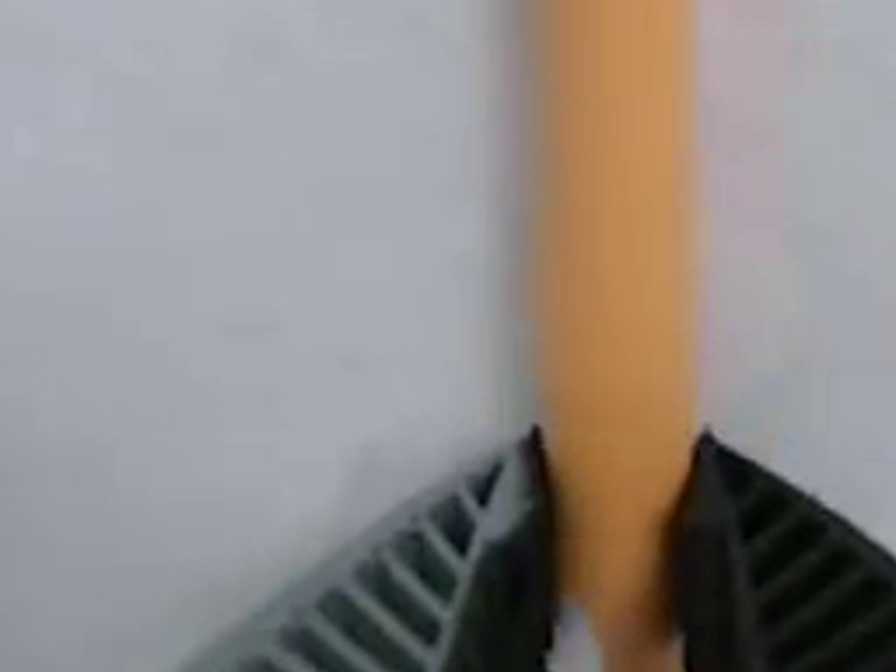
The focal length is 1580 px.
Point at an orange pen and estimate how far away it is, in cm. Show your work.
Pixel: (610, 33)
Edges: (539, 330), (696, 331)
Size in pixels = sqrt((696 - 539)**2 + (331 - 330)**2) = 157 px
Actual size ~ 1.3 cm
Depth = focal length * actual size / size in pixels = 1580 * 1.3 / 157 = 13.1 cm
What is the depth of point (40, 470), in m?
0.146
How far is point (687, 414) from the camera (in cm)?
13.1
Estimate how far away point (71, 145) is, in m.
0.137
